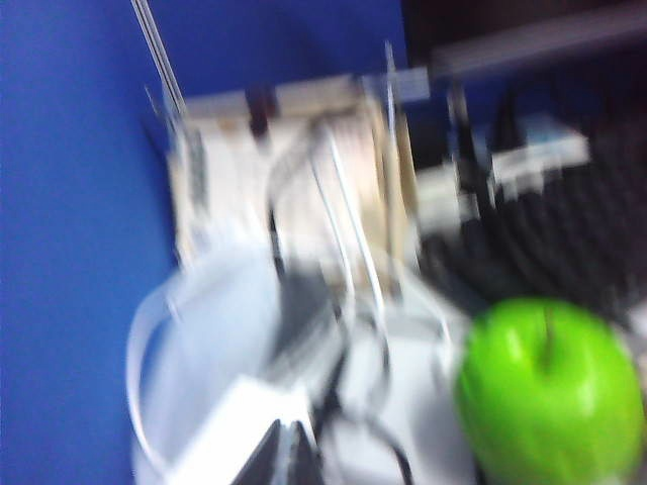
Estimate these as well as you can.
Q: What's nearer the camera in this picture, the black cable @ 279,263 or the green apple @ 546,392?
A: the green apple
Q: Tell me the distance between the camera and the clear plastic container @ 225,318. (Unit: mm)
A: about 301 mm
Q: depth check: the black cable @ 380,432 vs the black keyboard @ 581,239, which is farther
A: the black keyboard
